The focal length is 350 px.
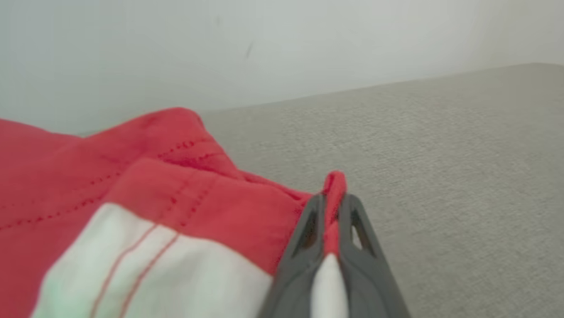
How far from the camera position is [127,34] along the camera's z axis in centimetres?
37.9

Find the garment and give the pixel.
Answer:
(13, 209)

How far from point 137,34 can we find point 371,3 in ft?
0.959

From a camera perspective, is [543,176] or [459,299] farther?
[543,176]

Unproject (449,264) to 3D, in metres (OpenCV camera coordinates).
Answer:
(0.098, 0.062, 0.187)

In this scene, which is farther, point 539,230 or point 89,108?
point 89,108

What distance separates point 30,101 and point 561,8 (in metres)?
0.853

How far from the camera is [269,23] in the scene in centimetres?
43.2

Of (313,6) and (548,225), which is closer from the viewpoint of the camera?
(548,225)

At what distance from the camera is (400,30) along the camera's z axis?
0.509 metres

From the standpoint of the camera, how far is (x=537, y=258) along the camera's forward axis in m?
0.191

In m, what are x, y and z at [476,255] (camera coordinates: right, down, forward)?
(0.119, 0.058, 0.192)

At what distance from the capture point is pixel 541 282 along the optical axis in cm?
17.6

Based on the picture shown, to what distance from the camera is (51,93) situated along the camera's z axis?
37.7cm

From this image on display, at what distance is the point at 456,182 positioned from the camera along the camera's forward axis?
9.90 inches

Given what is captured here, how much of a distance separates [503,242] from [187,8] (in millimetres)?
370

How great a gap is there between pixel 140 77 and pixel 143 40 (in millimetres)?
39

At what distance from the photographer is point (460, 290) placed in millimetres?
172
